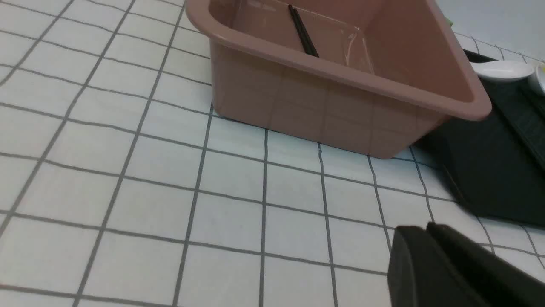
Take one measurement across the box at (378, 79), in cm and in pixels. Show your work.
Physical size ≈ 21.3 cm
Opposite edges: (211, 79), (478, 79)
Apparent size = 478 - 211 = 267 px
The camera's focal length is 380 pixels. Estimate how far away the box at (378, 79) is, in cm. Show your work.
Distance from the camera = focal length · physical size / apparent size = 380 · 21.3 / 267 = 30.3 cm
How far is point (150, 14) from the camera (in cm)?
38.3
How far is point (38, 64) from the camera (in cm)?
29.1
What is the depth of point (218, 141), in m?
0.296
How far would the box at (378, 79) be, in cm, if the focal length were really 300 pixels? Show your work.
Distance from the camera = focal length · physical size / apparent size = 300 · 21.3 / 267 = 23.9 cm
